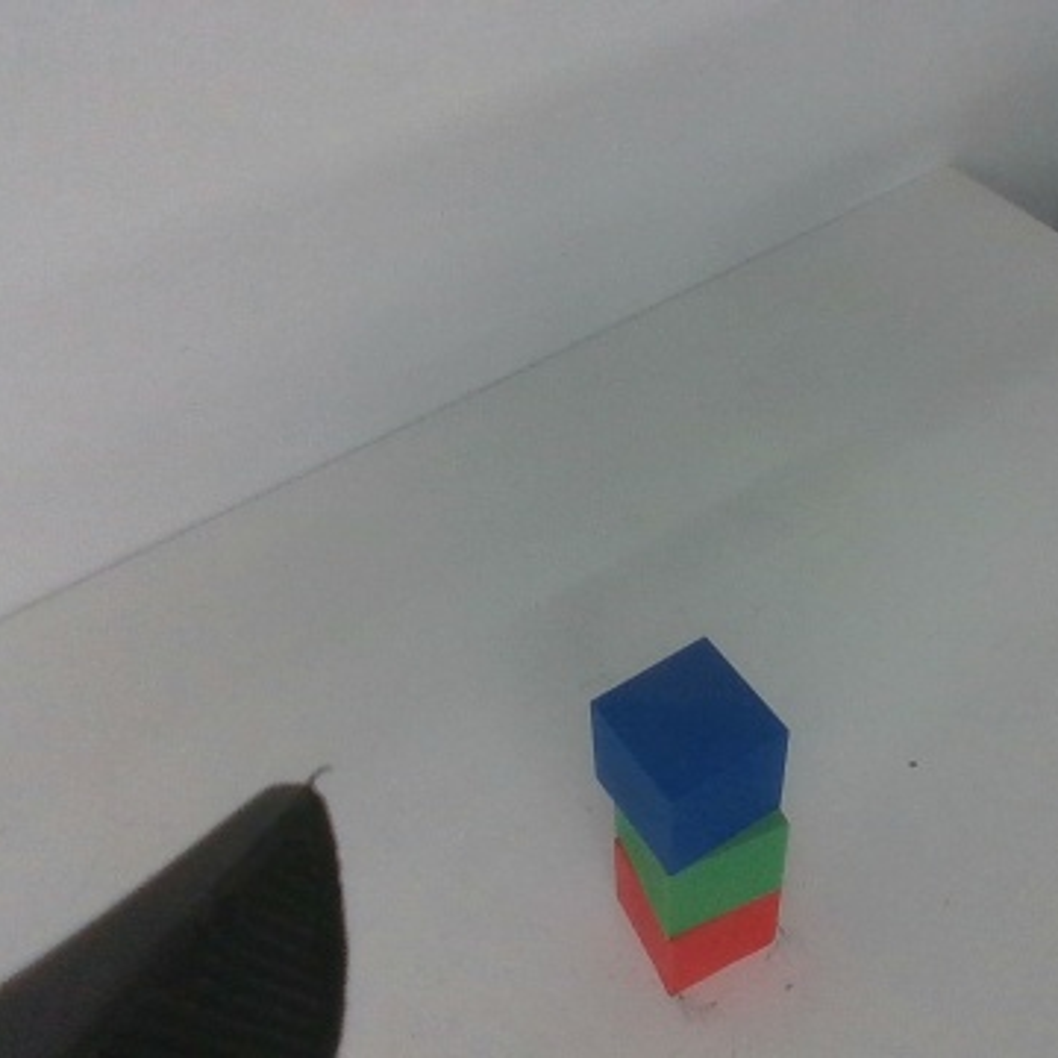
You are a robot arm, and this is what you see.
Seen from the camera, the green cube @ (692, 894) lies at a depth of nineteen inches.
